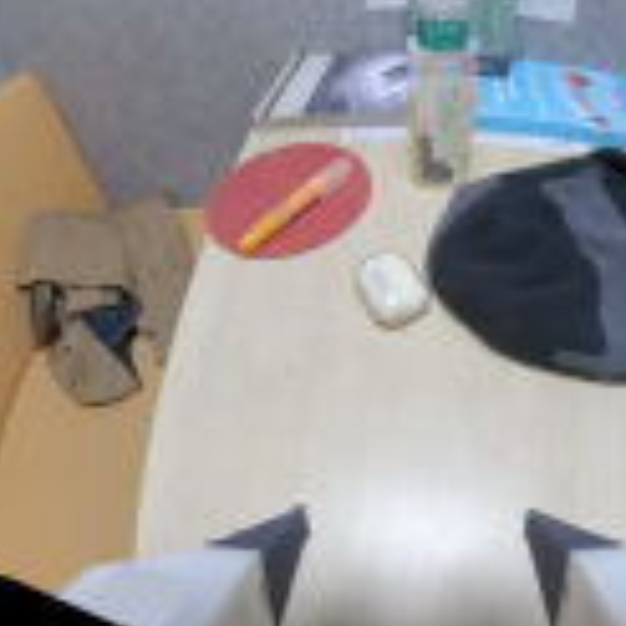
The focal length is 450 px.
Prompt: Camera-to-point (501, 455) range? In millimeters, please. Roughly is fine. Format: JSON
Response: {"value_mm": 261}

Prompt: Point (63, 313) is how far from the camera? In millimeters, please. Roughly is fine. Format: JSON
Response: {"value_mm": 725}

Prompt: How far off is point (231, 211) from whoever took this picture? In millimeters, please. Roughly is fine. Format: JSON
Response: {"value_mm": 451}

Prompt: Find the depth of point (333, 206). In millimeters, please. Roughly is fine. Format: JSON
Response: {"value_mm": 423}

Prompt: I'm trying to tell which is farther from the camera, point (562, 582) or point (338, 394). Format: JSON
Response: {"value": "point (338, 394)"}

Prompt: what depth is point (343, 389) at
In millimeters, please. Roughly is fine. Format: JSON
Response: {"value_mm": 314}

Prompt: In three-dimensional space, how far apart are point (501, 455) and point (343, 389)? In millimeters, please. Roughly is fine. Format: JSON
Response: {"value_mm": 119}

